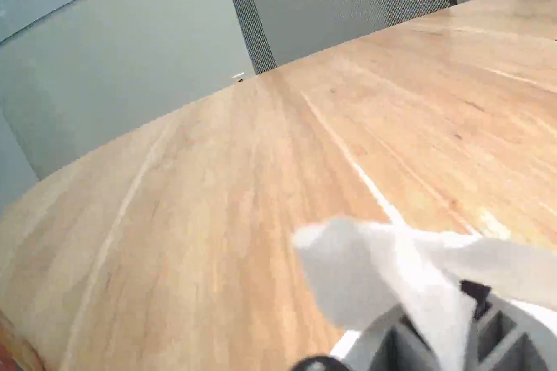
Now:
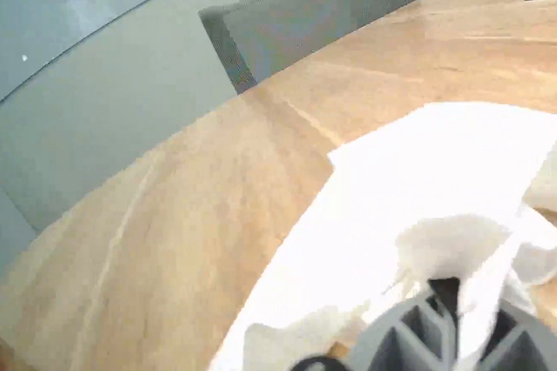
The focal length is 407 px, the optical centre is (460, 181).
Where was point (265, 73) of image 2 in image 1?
[287, 56]
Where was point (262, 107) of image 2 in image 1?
[280, 96]
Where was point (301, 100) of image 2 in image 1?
[320, 100]
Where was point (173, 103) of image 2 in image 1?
[188, 60]
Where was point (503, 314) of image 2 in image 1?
on the gripper
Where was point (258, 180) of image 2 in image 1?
[270, 185]
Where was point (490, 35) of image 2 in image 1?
[516, 73]
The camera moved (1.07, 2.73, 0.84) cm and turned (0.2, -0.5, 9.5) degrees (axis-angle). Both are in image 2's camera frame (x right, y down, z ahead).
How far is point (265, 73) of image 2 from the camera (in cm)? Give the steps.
Match in image 1: (287, 56)
Lens distortion: too large to triangulate
Estimated depth ≈ 83.3 cm
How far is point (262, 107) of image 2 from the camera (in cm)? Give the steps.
Match in image 1: (280, 96)
Lens distortion: too large to triangulate
Estimated depth ≈ 51.7 cm
